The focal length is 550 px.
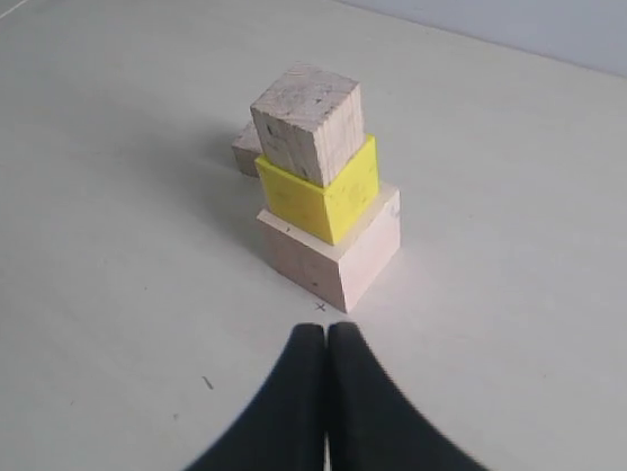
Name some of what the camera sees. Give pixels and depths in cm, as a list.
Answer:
- tower [327,198]: 36.0 cm
- tiny cube [244,148]: 53.2 cm

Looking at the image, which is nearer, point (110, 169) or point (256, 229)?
point (256, 229)

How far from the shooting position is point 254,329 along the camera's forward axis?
0.46 m

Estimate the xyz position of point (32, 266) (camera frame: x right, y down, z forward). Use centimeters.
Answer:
(-26.6, 2.9, 53.4)

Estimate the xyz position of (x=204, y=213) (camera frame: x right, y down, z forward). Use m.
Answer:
(-0.106, -0.022, 0.542)

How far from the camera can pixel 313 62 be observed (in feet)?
2.15

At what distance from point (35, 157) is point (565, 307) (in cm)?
55.7

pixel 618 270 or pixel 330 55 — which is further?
pixel 330 55

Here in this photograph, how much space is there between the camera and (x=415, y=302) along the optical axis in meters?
0.46

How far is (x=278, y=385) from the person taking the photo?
91mm

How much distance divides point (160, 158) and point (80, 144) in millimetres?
103

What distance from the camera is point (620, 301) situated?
17.12 inches

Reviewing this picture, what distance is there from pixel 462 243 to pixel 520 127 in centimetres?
15.4

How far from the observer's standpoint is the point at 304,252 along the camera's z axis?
423mm

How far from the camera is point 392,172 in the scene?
0.54 metres

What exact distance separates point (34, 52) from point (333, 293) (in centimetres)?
57.5

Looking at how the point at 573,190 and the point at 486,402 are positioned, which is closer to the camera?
the point at 486,402

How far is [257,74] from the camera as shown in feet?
2.15
